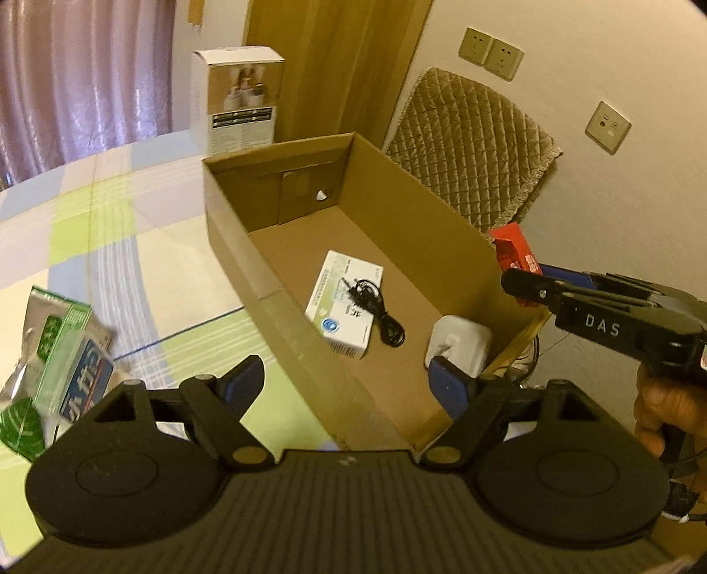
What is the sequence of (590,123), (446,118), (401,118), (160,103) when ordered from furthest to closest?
(160,103), (401,118), (446,118), (590,123)

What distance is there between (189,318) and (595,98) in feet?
2.652

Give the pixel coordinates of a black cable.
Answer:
(380, 309)

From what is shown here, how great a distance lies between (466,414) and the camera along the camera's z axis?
0.249 feet

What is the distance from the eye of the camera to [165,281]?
0.347 meters

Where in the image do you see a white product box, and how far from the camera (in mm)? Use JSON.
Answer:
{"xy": [236, 102], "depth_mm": 448}

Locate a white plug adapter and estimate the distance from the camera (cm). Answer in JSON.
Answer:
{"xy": [459, 346], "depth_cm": 32.9}

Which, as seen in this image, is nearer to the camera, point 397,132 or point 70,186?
point 70,186

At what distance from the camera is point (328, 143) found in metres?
0.388

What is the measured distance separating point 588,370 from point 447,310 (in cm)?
59.2

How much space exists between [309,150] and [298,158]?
18mm

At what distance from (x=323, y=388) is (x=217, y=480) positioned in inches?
7.59

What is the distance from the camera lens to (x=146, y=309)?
0.318 meters

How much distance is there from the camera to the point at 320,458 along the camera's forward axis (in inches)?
2.37

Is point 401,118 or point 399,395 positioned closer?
point 399,395

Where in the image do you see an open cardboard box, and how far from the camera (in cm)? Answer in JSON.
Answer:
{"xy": [442, 211], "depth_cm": 34.7}

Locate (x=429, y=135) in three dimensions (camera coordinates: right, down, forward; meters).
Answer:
(0.206, -0.376, 0.760)

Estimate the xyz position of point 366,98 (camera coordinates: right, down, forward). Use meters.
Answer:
(0.048, -0.501, 0.795)

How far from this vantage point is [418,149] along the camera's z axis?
0.799 meters

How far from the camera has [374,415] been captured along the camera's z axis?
18.7cm

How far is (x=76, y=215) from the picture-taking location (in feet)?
1.201

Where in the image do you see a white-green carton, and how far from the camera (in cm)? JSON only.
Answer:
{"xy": [347, 302], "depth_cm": 35.3}
